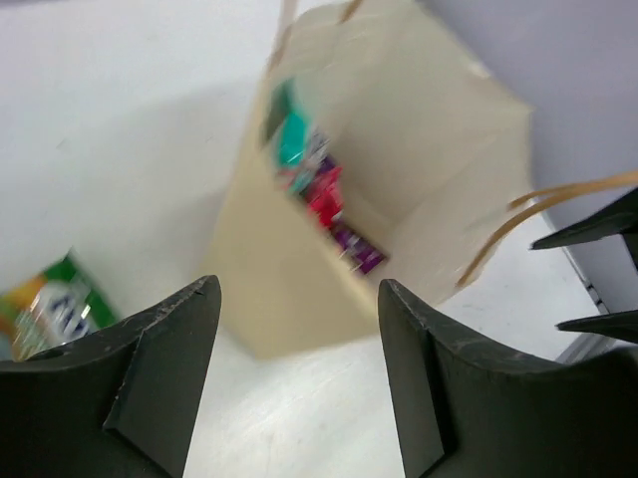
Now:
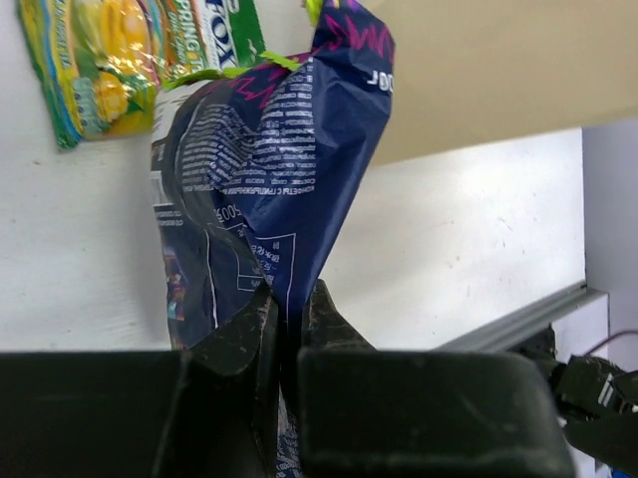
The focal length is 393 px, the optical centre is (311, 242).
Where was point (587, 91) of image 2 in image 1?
[353, 315]
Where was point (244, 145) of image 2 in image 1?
out of view
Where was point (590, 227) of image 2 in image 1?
[587, 264]
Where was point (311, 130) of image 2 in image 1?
out of view
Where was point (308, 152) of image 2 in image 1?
out of view
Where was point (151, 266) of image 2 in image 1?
out of view
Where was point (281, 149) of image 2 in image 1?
out of view
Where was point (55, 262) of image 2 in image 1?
out of view
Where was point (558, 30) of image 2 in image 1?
[310, 272]
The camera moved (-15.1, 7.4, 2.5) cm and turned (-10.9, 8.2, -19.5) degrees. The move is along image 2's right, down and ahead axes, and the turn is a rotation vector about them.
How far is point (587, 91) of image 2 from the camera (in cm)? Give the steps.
In image 1: (353, 315)
Lens distortion: small
With the camera's turn undone = (353, 315) rotated by (10.9, -8.2, 19.5) degrees = (284, 241)
Disparity in x = 284 − 587 = -303 px
Pixels from centre = 284 − 311 = -27 px
Depth = (focal length × move right − pixels from centre × move ahead) / disparity = (393 × (-15.1) − (-27) × 2.5) / (-303) = (-5934.3 − (-67.5)) / (-303) = -5866.8 / (-303) = 19.4 cm
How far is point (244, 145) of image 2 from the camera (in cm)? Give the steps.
In image 1: out of view, so can't triangulate
Estimated depth ≈ 13.7 cm
